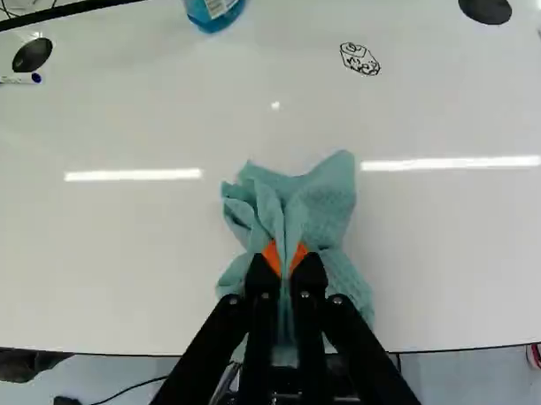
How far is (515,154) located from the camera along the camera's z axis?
0.843ft

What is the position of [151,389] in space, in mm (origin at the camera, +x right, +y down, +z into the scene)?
(-525, 829, 916)

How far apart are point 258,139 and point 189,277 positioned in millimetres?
207

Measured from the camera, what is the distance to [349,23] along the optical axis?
34.8 cm

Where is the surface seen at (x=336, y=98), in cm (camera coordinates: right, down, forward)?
(9.9, -15.4, 31.2)

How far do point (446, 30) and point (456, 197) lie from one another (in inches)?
11.19

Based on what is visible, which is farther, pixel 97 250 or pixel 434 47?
pixel 434 47

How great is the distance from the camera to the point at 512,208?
240 millimetres

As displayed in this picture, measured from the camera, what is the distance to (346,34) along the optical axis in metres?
0.343

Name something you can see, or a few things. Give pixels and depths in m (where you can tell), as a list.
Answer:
- blue-capped marker (17, 80)
- black line drawing (359, 58): 0.327 m
- green towel (302, 202)

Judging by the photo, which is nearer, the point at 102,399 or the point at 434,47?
the point at 434,47

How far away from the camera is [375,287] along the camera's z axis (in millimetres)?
236

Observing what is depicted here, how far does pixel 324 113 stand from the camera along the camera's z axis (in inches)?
12.12

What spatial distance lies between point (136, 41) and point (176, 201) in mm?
319

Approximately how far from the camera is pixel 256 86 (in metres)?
0.336

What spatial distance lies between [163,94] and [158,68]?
5.5 cm

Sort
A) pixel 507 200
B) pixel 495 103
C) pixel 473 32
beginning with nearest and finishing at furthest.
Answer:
pixel 507 200
pixel 495 103
pixel 473 32

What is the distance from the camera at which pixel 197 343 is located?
99 mm
